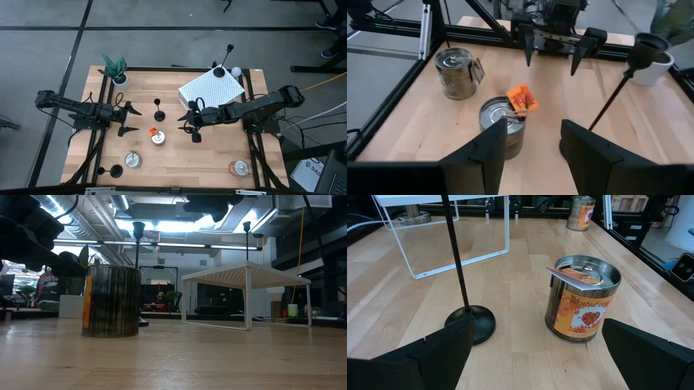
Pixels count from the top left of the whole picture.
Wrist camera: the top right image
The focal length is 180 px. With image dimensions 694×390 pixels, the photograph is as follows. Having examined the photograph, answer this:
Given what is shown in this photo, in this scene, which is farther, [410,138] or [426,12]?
[426,12]

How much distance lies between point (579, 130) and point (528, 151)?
0.259 m

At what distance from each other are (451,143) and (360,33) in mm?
2488

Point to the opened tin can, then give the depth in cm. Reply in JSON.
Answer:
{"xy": [491, 114], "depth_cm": 27.4}

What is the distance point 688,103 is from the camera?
447mm

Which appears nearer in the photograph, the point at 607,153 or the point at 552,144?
the point at 607,153

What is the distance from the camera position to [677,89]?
484mm

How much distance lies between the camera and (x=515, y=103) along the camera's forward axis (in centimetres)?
28.3

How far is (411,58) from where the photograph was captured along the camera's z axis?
5.786 feet

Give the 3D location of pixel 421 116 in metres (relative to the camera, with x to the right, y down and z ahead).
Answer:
(-0.206, 0.042, 0.366)

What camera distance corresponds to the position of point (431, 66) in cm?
47.2

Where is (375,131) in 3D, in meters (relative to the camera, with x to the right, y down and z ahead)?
(-0.279, 0.068, 0.338)

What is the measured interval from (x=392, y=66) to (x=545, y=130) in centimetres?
183.8

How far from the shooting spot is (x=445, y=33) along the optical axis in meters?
0.548

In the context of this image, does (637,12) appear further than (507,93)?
Yes

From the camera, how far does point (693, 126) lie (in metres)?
0.398

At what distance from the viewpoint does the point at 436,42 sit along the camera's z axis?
21.41 inches

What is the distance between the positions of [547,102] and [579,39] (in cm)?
15.5
